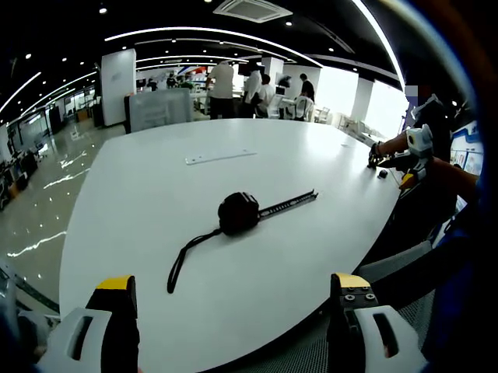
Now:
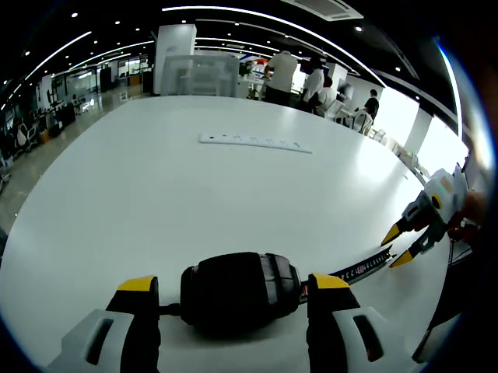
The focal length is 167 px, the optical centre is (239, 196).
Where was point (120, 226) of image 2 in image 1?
[172, 212]
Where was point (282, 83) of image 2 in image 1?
[223, 91]
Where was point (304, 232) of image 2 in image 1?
[258, 193]
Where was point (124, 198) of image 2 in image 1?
[165, 201]
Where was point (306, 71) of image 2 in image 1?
[244, 74]
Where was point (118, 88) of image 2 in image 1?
[68, 127]
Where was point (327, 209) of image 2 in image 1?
[269, 181]
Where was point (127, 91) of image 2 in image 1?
[77, 128]
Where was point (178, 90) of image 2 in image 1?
[143, 125]
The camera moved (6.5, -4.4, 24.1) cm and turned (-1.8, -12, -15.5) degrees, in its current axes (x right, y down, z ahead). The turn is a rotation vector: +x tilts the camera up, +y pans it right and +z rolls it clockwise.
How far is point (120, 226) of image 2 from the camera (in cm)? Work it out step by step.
Same point in image 1: (172, 212)
Lens distortion: too large to triangulate
Estimated depth ~ 16.9 cm
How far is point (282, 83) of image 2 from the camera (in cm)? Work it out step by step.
Same point in image 1: (223, 91)
Lens distortion: too large to triangulate
Estimated depth ~ 244.1 cm
